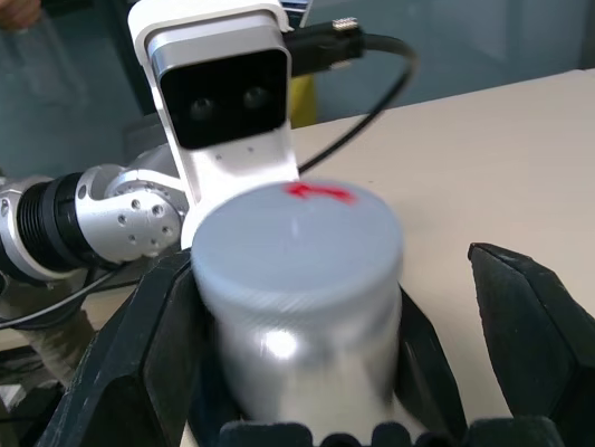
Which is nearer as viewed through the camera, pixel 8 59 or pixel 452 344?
pixel 452 344

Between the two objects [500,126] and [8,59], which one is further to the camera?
[8,59]

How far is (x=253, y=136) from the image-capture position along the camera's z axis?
17.9 centimetres

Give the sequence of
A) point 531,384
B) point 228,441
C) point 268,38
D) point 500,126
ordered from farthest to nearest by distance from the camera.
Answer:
point 500,126
point 268,38
point 531,384
point 228,441

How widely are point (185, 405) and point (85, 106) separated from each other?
3.737 ft

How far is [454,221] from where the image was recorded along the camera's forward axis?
40.7cm

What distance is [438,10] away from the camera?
1050 millimetres

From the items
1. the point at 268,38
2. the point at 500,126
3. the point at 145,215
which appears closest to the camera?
the point at 268,38

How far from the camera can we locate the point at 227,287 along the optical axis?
10.3 centimetres

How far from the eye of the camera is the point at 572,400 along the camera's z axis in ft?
0.25

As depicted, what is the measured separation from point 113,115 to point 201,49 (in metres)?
1.05

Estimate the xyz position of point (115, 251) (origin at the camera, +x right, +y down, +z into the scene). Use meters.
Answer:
(-0.105, 0.016, 0.255)

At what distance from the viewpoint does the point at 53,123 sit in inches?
43.12

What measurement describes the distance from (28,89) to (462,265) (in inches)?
42.86

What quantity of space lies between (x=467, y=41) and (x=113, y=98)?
2.890ft

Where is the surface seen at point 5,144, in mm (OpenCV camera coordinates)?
(-732, -197, 1114)

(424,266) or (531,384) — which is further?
(424,266)

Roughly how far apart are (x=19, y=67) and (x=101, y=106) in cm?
18.4

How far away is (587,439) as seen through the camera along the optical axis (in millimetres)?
75

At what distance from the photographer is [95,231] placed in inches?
9.70

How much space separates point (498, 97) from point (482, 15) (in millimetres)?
550

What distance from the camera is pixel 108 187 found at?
0.25 metres

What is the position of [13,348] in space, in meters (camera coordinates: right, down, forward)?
(-0.786, 0.346, 1.220)
